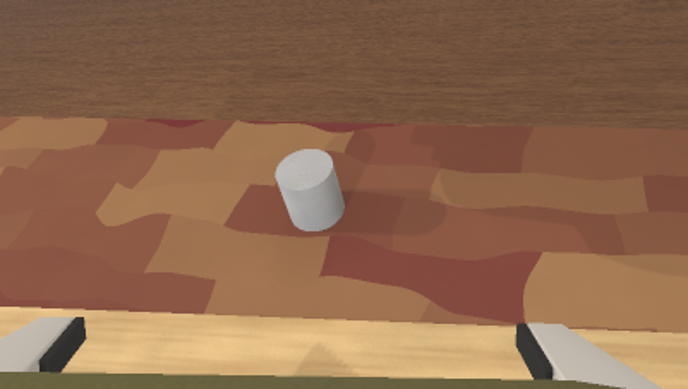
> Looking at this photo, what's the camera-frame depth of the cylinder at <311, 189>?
28.2 cm.
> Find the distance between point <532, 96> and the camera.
142.0 cm.
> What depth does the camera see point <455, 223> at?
29.1 cm.
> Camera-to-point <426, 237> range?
28.8 cm.
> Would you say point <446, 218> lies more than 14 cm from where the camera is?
Yes.
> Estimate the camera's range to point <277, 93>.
165.2 cm.
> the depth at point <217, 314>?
28.0 cm.
